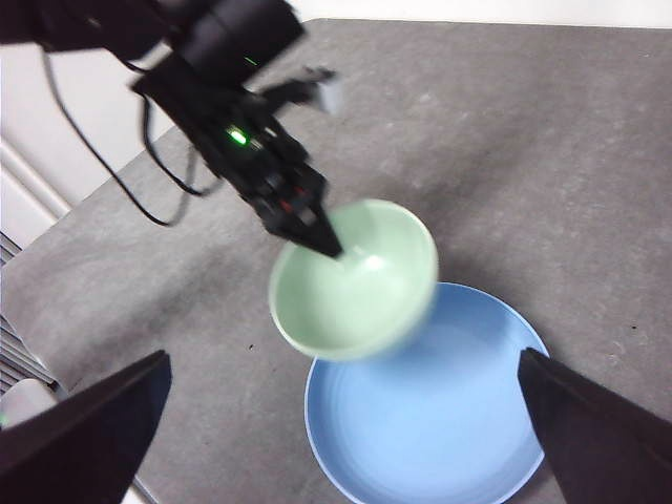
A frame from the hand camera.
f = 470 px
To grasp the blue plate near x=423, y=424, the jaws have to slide right.
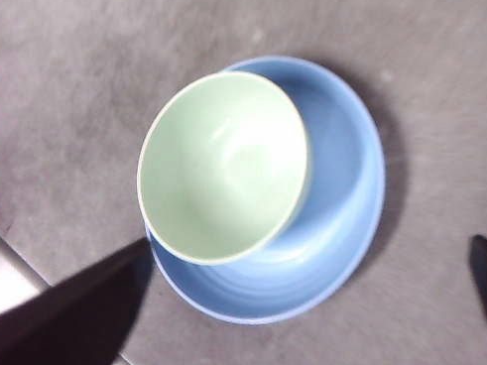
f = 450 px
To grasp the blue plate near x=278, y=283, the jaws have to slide left.
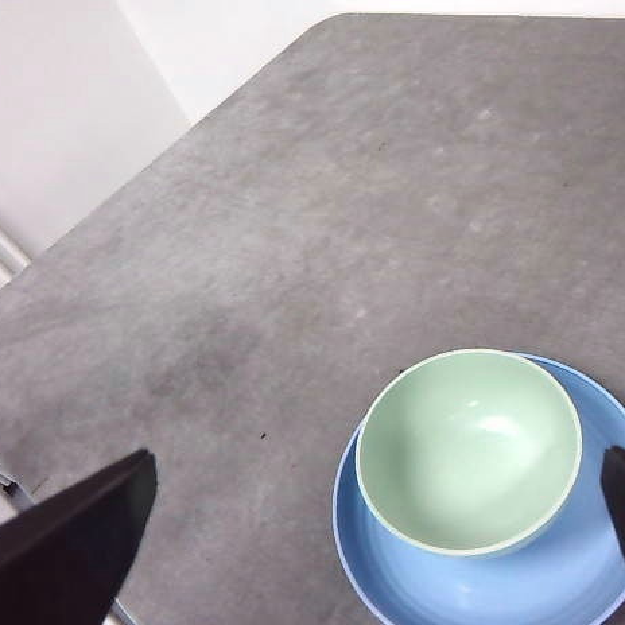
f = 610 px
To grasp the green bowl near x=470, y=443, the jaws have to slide right.
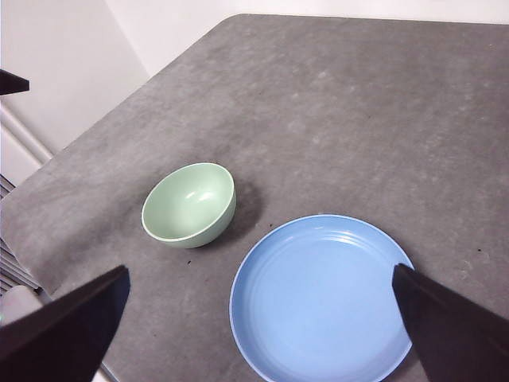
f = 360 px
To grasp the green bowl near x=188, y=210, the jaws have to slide left.
